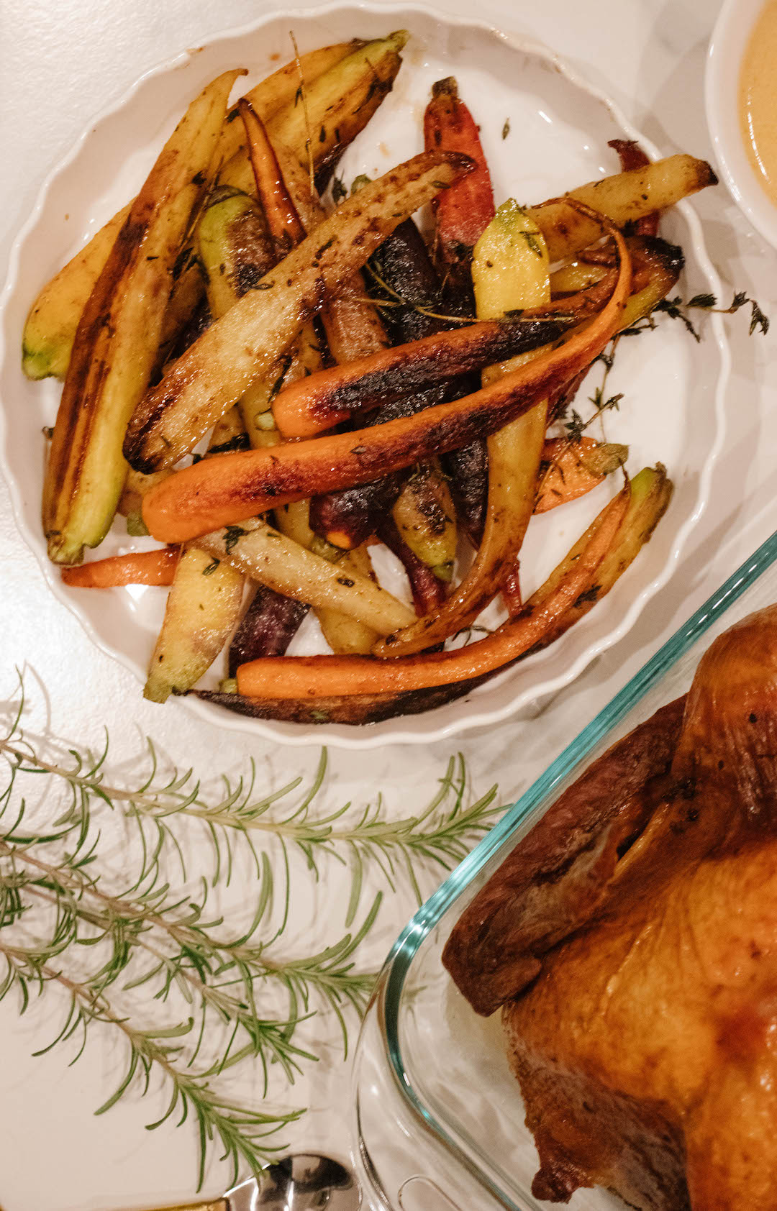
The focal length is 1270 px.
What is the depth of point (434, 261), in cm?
44.7
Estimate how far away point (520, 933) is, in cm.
39.1
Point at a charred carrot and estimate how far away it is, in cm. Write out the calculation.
Pixel: (369, 446)
Edges: (150, 529), (616, 329)
Size in pixels = √((616 − 150)² + (529 − 329)²) = 507 px
Actual size ≈ 16.5 cm
Depth = focal length × actual size / size in pixels = 1270 × 16.5 / 507 = 41.3 cm
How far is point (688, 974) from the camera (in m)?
0.35
